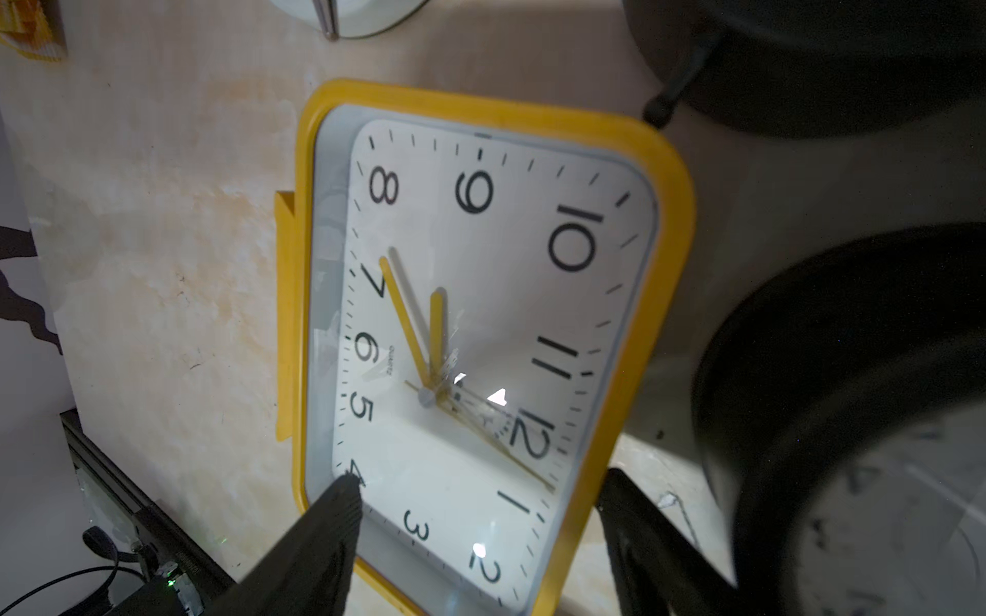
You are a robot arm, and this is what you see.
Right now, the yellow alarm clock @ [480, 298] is 50 mm from the gripper tips.
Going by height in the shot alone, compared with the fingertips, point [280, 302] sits higher.
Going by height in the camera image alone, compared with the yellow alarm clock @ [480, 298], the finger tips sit lower.
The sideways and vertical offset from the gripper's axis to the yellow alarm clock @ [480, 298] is 1 mm left and 46 mm up.
